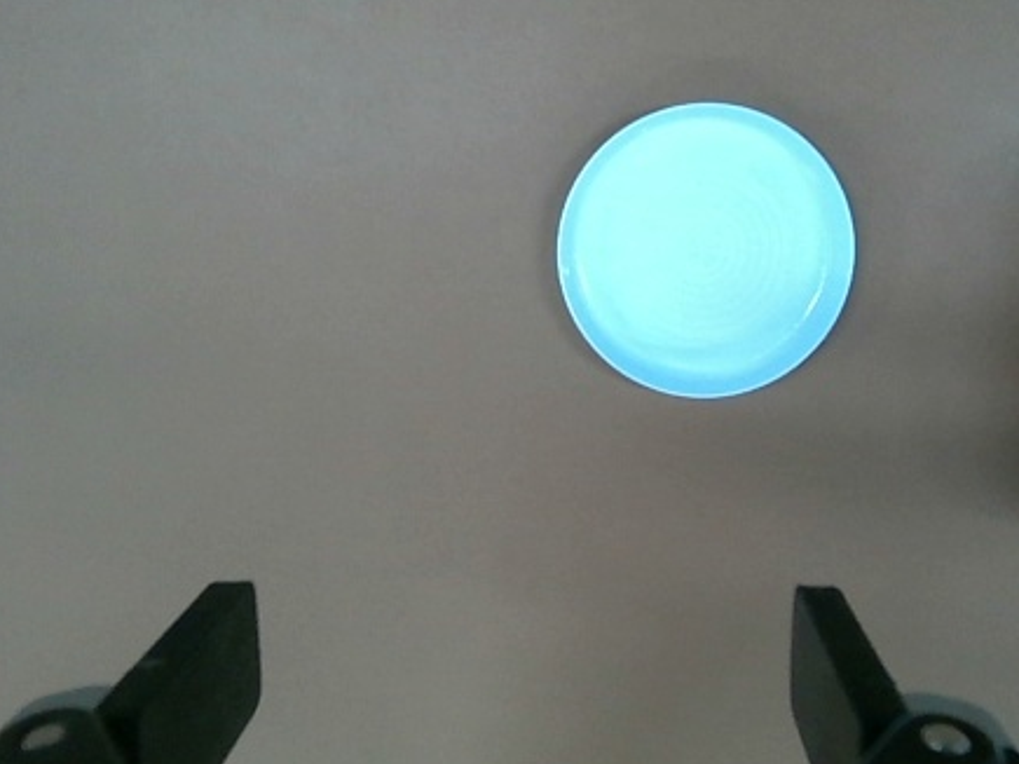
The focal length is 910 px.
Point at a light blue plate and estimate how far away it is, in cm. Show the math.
Location: (706, 230)
Endpoints: (558, 250), (853, 250)
Size in pixels = 853 - 558 = 295 px
Physical size ≈ 18.5 cm
Depth = focal length * physical size / size in pixels = 910 * 18.5 / 295 = 57.1 cm
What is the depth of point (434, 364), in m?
0.61
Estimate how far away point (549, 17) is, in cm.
57.7
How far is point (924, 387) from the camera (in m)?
0.59
